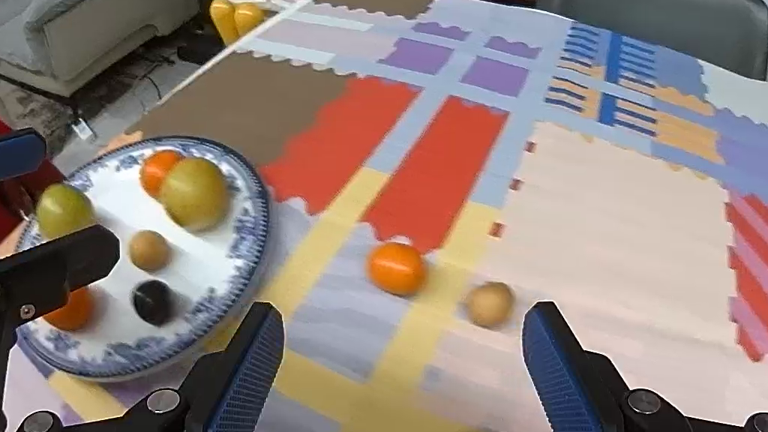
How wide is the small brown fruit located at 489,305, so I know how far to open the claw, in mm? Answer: 29 millimetres.
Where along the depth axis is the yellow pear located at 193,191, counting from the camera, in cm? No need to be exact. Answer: 28 centimetres.
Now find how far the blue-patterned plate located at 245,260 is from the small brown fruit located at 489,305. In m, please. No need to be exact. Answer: 0.15 metres.
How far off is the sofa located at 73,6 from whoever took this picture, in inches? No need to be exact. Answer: 52 inches.
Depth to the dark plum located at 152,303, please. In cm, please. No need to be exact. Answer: 24 centimetres.
